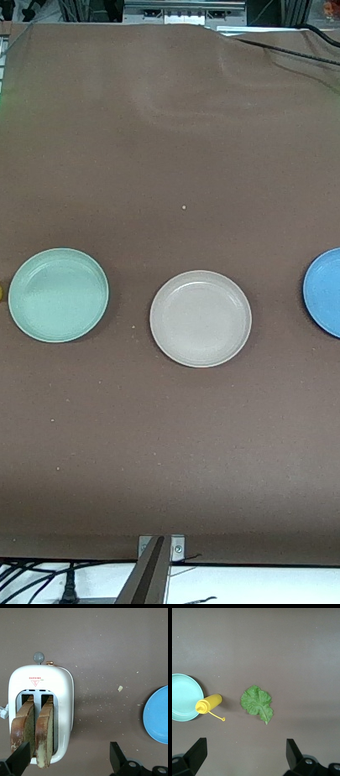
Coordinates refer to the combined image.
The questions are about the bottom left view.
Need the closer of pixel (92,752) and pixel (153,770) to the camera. pixel (153,770)
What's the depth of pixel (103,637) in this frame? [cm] 42.4 cm
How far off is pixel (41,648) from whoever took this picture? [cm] 42.0 cm
